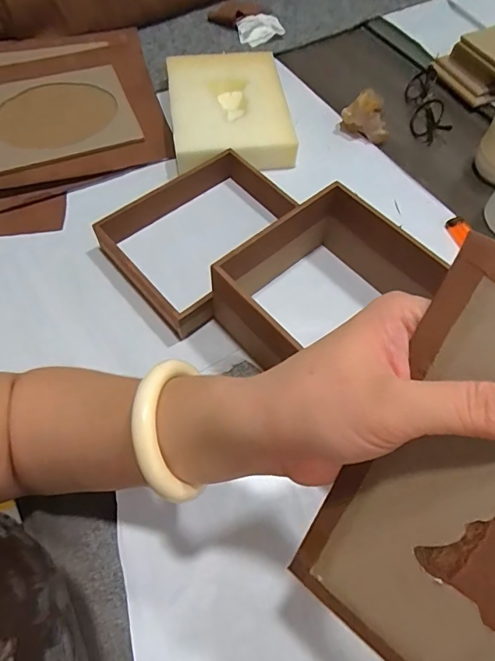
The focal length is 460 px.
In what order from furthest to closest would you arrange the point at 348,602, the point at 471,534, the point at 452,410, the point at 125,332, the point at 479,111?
the point at 479,111 > the point at 125,332 > the point at 348,602 > the point at 471,534 > the point at 452,410

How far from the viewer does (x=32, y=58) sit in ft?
1.985

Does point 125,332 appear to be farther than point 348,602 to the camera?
Yes

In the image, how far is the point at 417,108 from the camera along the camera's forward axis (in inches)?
25.37

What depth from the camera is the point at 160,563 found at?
37.6 centimetres

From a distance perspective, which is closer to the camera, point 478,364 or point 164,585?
point 478,364

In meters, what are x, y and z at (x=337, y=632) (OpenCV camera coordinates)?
(0.067, 0.220, 0.349)

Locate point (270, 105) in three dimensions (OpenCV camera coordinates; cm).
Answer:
(2.9, -28.7, 56.1)

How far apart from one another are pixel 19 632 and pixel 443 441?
0.219 meters

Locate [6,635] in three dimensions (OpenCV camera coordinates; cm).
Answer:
(-11.2, 14.1, 22.6)

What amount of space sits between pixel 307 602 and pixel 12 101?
643 mm

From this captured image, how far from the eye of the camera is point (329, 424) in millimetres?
181

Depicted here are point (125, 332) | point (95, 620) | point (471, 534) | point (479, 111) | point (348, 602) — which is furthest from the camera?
point (479, 111)

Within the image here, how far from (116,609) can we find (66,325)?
0.294 m

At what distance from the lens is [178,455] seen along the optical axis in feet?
0.811

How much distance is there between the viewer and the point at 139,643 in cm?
35.3

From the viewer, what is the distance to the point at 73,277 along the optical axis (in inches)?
20.47

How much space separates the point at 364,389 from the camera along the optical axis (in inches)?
6.97

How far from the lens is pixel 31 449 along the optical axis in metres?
0.303

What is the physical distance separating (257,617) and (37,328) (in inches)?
14.36

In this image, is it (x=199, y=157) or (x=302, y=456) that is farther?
(x=199, y=157)

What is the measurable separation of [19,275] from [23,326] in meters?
0.057

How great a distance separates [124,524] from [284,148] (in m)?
0.446
